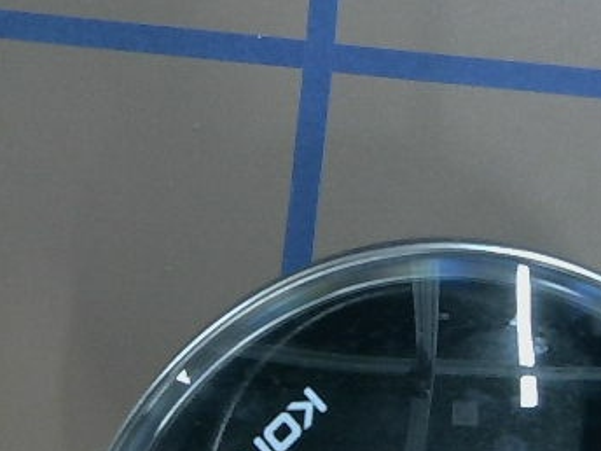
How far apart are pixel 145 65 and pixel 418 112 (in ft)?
0.314

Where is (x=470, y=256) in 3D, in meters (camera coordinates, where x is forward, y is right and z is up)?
(0.221, 0.047, -0.008)

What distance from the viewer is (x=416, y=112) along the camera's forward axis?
27.9 centimetres

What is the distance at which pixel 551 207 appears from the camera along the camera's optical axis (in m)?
0.272

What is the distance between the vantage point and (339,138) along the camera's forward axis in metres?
0.281

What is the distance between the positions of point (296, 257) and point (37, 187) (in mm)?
92

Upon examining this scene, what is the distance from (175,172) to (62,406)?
88 mm

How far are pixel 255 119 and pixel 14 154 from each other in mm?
84

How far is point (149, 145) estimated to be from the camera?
0.942ft

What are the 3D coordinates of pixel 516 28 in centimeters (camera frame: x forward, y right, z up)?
(27.7, 7.5, 6.9)

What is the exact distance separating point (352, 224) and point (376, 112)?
0.130 ft

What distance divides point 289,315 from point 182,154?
86 millimetres

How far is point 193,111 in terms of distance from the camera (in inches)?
11.28

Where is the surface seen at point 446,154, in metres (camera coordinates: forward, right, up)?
(0.277, 0.050, 0.025)

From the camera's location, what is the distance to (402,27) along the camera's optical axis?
28.1cm

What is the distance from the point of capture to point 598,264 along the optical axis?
0.269 m

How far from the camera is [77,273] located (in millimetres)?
287

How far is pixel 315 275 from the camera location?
22.2 cm
